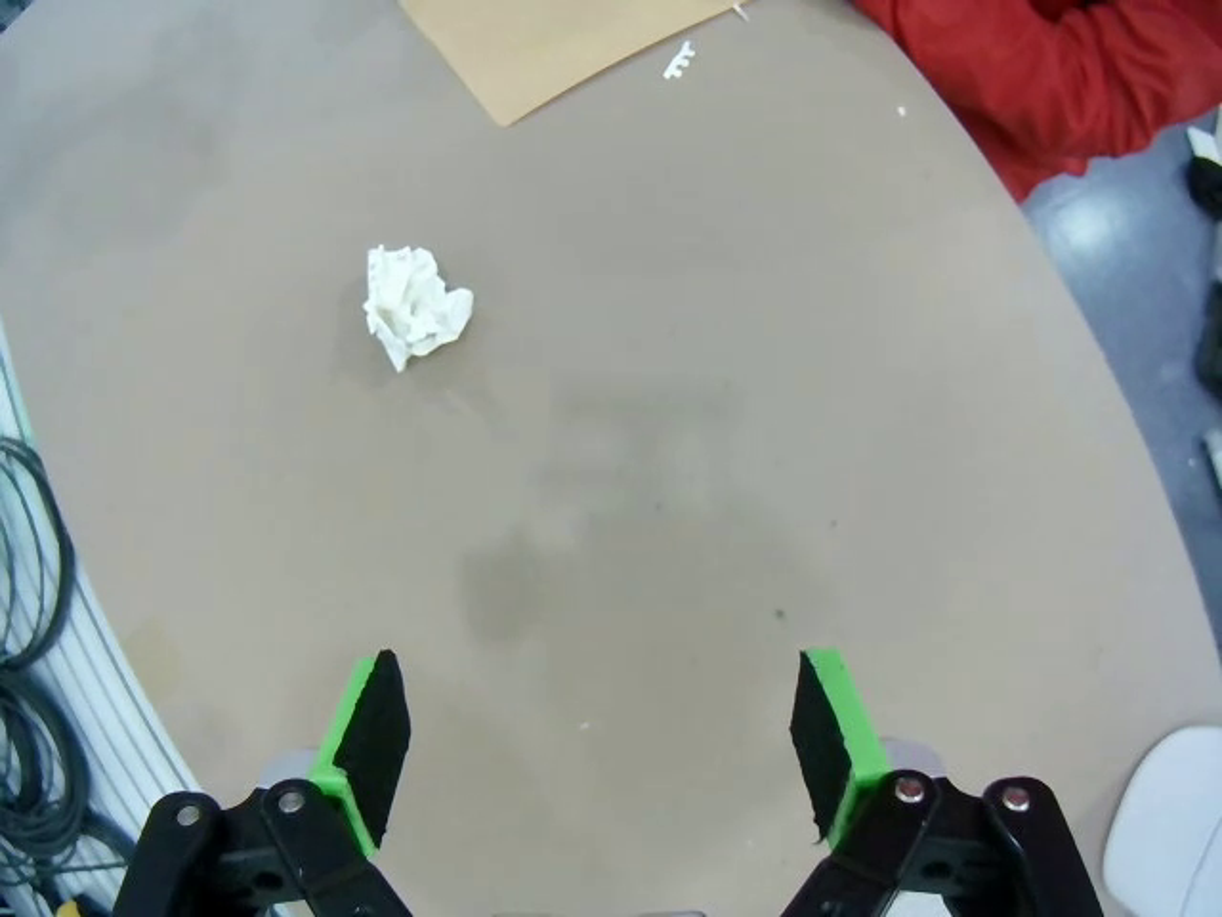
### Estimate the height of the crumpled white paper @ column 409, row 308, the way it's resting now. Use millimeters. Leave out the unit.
30

